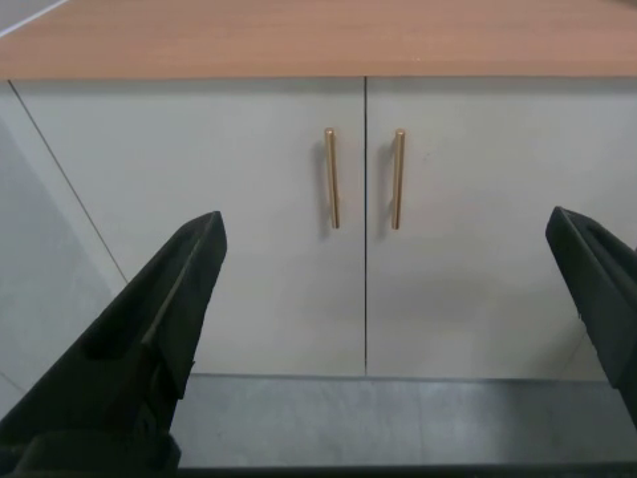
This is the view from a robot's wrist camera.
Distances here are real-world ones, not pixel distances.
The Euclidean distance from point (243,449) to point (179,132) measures 70.7 cm.
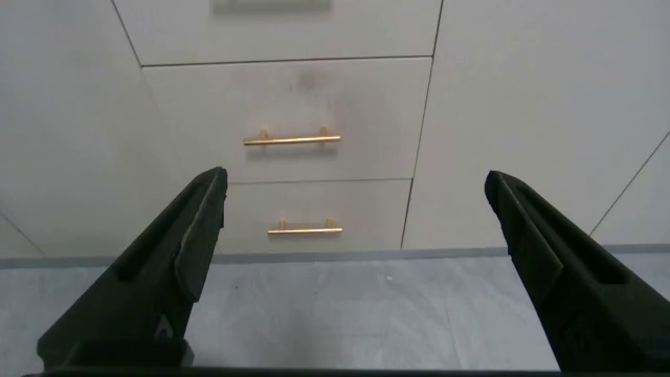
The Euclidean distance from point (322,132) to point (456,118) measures 21.6 cm.
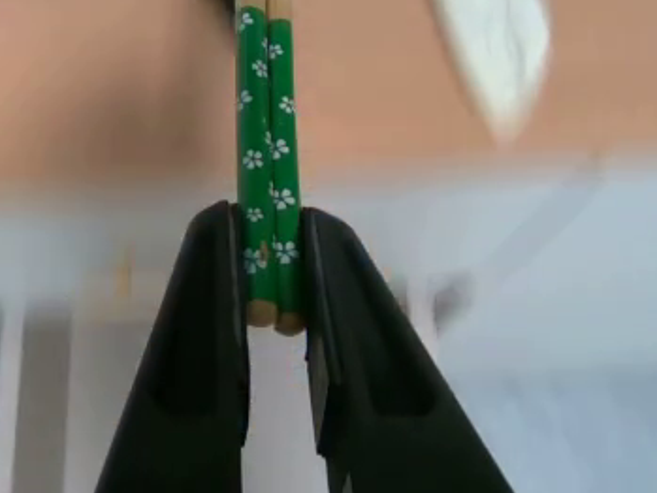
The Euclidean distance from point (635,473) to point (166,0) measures 100.2 cm.
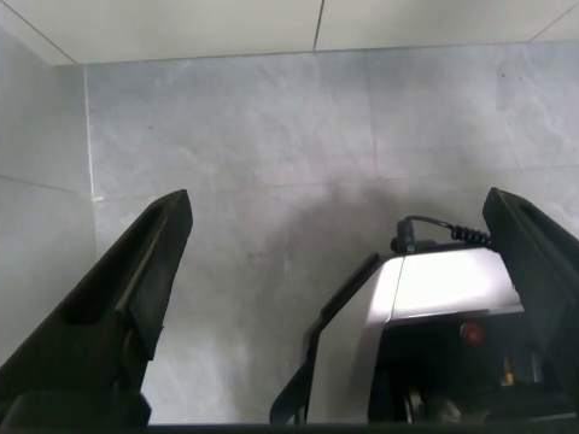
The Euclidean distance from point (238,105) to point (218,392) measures 57.8 cm.
